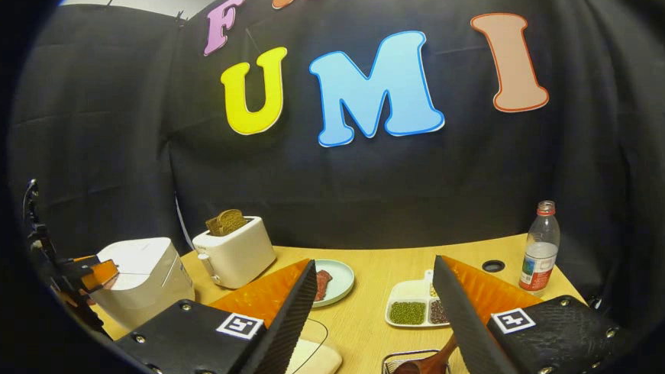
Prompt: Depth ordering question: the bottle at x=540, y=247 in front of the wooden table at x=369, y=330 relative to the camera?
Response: Yes.

